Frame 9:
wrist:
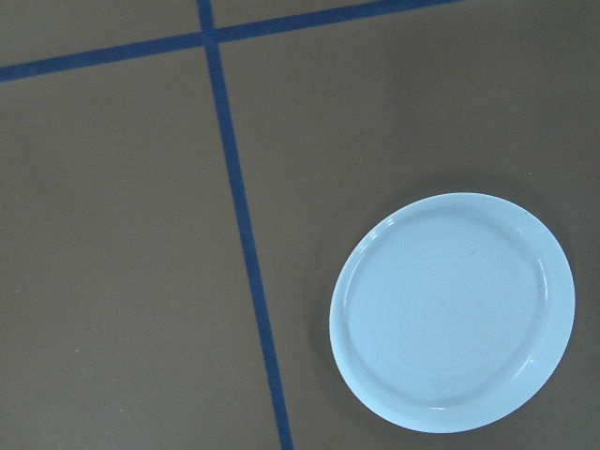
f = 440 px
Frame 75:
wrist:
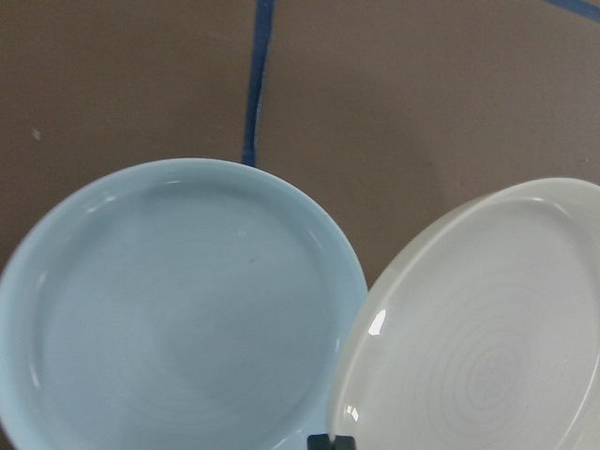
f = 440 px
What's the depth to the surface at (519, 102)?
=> 29.4 centimeters
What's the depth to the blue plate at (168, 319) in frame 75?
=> 22.2 centimeters
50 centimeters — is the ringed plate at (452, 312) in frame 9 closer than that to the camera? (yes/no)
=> yes
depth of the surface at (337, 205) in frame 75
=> 25.6 centimeters
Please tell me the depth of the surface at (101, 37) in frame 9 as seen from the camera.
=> 30.4 centimeters
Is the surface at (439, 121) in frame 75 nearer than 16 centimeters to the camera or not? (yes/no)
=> no
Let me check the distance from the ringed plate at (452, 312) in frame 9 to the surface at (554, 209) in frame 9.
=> 11.2 centimeters
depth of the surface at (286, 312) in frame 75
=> 24.3 centimeters
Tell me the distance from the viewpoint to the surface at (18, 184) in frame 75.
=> 20.1 centimeters
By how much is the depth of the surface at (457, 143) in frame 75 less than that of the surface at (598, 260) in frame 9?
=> 6.5 centimeters
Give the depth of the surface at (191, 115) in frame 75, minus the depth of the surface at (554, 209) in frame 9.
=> -11.5 centimeters
